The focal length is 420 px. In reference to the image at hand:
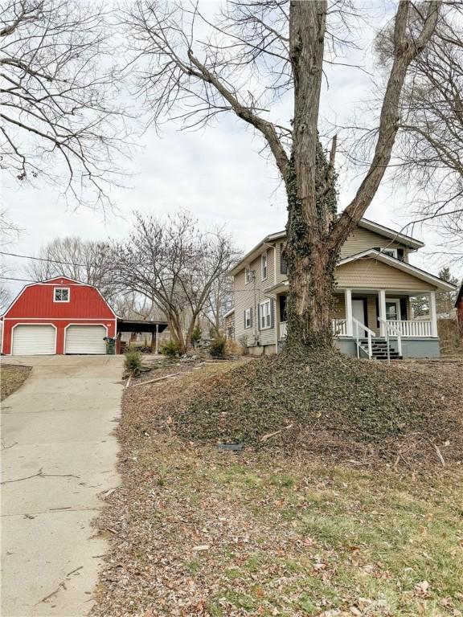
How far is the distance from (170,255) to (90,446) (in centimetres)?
1561

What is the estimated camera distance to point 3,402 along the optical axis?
9141mm

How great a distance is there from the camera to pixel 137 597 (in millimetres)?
2381

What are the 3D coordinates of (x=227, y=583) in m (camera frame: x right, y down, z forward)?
(-0.02, 1.64, 2.49)

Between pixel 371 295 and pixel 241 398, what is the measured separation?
12.7 meters

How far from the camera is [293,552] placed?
2.87 m

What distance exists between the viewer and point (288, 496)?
3.92 m

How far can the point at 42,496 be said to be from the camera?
4.00 m

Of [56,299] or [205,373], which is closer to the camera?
[205,373]

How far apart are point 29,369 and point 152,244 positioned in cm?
880

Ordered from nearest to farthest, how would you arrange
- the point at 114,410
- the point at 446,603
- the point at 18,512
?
1. the point at 446,603
2. the point at 18,512
3. the point at 114,410

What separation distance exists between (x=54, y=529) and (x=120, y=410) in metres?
4.97

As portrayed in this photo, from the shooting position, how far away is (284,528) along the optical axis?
3271 millimetres

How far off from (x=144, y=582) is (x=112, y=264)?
20.6 m

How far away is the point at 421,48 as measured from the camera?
6973 millimetres

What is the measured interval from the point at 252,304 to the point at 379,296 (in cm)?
759

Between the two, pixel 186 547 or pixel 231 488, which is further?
pixel 231 488

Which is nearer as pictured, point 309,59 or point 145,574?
point 145,574

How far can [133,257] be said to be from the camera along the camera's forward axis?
2078 centimetres

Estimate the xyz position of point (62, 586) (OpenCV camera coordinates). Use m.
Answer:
(-1.01, 1.66, 2.51)

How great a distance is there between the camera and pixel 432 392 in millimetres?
6684

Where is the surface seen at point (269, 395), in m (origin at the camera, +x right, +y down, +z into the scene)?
(0.56, 1.27, 6.09)

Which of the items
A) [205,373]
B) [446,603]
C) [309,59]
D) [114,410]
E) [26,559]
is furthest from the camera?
[205,373]
